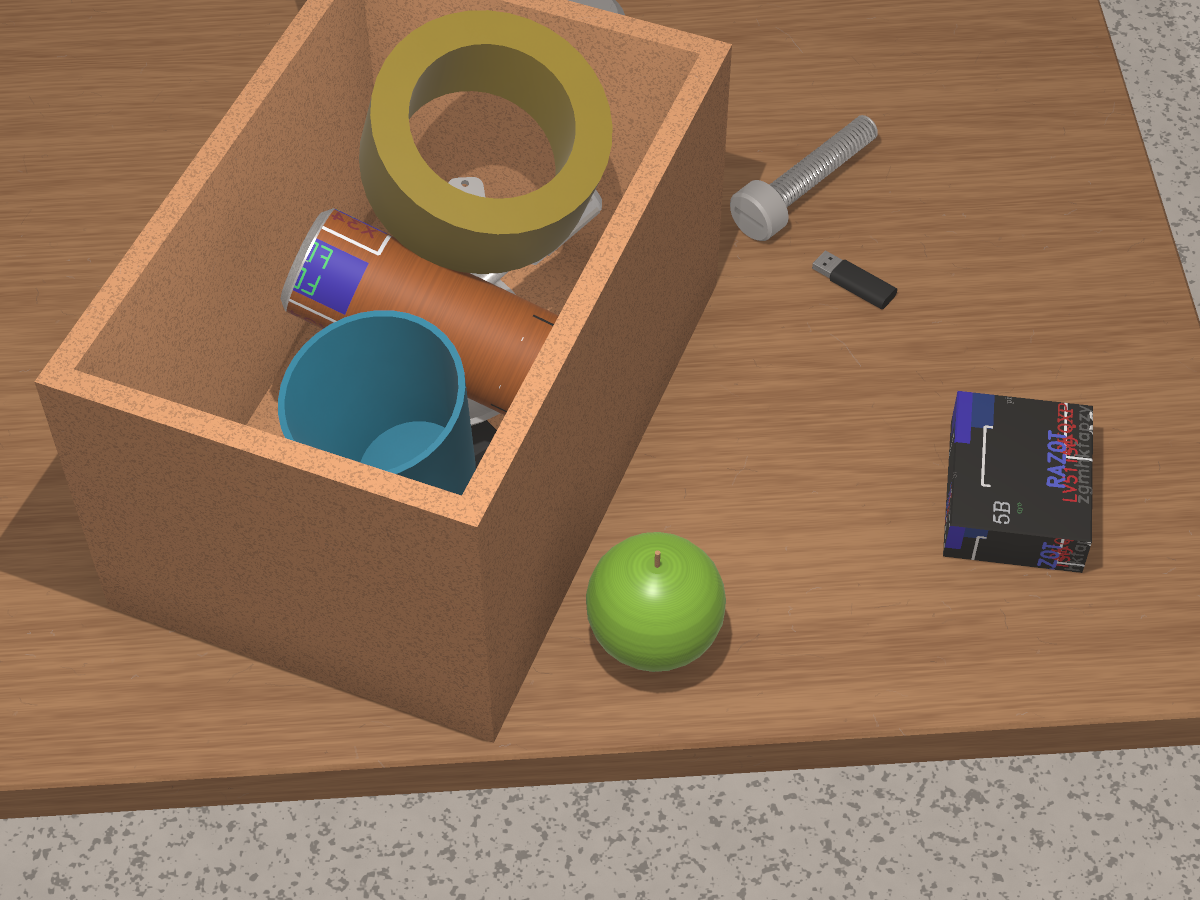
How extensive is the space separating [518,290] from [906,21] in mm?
311

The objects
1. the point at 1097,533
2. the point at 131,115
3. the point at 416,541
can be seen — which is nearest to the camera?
the point at 416,541

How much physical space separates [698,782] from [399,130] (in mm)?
1004

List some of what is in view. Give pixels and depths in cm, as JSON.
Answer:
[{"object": "USB stick", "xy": [855, 280], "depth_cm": 114.9}]

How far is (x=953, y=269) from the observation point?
1164 mm

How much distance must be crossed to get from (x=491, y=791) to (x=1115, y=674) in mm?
922

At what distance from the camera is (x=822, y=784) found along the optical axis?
72.99 inches

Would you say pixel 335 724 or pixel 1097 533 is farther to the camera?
pixel 1097 533

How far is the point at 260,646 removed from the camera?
1004 millimetres

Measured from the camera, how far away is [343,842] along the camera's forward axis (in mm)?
1821

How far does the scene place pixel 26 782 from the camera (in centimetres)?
97.6

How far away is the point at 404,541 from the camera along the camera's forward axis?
0.883 meters

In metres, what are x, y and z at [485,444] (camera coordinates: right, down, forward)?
(-0.055, -0.003, 1.045)

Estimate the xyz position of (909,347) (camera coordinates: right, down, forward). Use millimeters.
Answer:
(161, -53, 1131)

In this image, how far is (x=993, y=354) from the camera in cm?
112.8

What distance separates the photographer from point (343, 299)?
98.7 centimetres

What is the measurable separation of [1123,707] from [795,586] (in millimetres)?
162

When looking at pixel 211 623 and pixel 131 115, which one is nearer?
pixel 211 623
